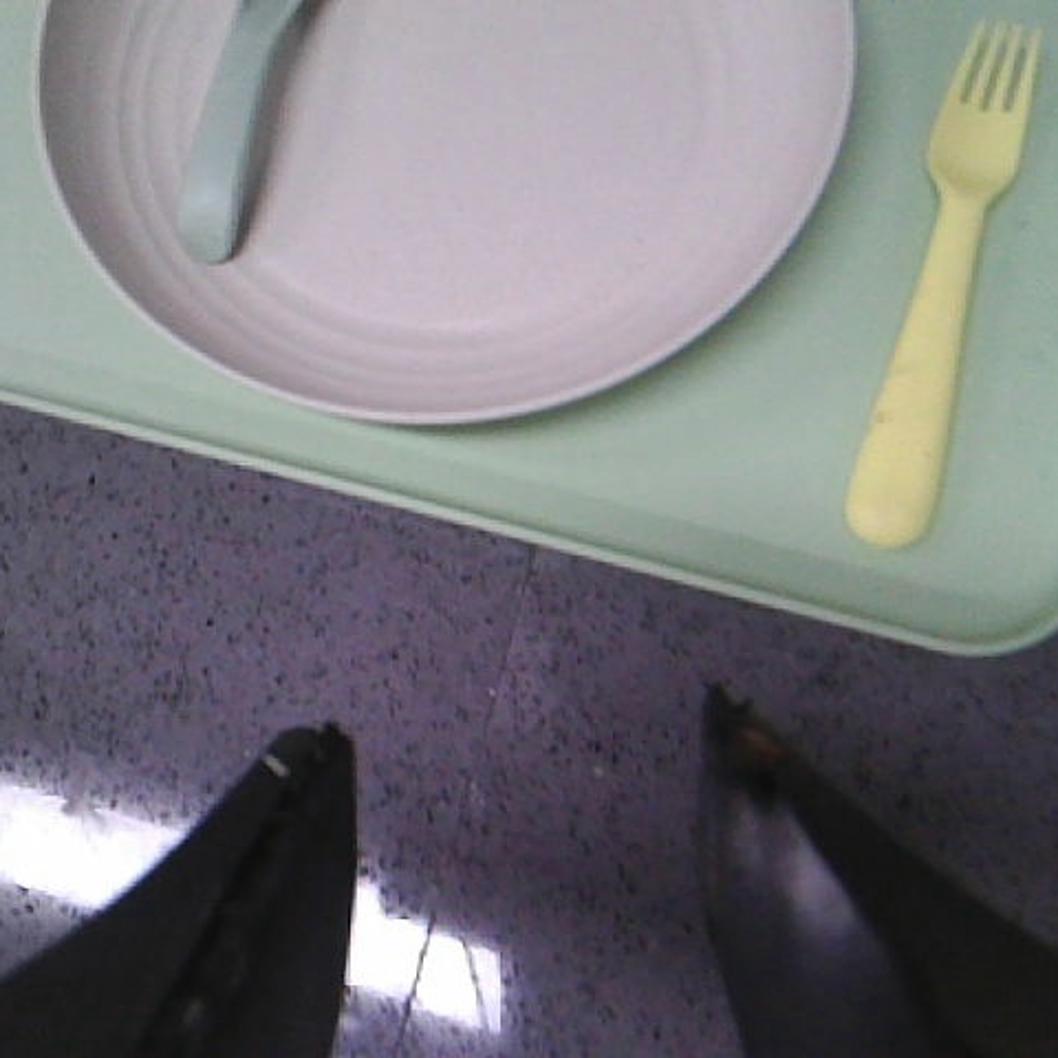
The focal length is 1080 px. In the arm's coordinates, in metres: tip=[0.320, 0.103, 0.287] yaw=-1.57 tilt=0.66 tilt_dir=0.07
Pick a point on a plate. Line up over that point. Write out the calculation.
Plate: pixel (519, 197)
Going straight down, the gripper lands at: (565, 820)
Error right in the picture ≈ -0.007 m
Error up in the picture ≈ 0.177 m
Picture right, in the arm's axes = (cos(yaw), sin(yaw)) = (cos(-1.57), sin(-1.57)) = (0.001, -1.000)
Picture up, in the arm's axes = (-sin(yaw), cos(yaw)) = (1.000, 0.001)
Move = error right × picture right + error up × picture up = -0.007 × (0.001, -1.000) + 0.177 × (1.000, 0.001) = (0.177, 0.007) m
Goal = tip + move = (0.320, 0.103) + (0.177, 0.007) = (0.497, 0.110) m
Distance to move = √(0.177² + 0.007²) = 0.177 m
Lined up already (within 0.02 m)? 0.177 ≥ 0.02, so no
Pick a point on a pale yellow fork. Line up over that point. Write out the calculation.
Pale yellow fork: pixel (979, 131)
Going straight down, the gripper lands at: (565, 820)
Error right in the picture ≈ 0.127 m
Error up in the picture ≈ 0.189 m
Picture right, in the arm's axes = (cos(yaw), sin(yaw)) = (cos(-1.57), sin(-1.57)) = (0.001, -1.000)
Picture up, in the arm's axes = (-sin(yaw), cos(yaw)) = (1.000, 0.001)
Move = error right × picture right + error up × picture up = 0.127 × (0.001, -1.000) + 0.189 × (1.000, 0.001) = (0.189, -0.127) m
Goal = tip + move = (0.320, 0.103) + (0.189, -0.127) = (0.509, -0.024) m
Distance to move = √(0.189² + (-0.127)²) = 0.228 m
Lined up already (within 0.02 m)? 0.228 ≥ 0.02, so no
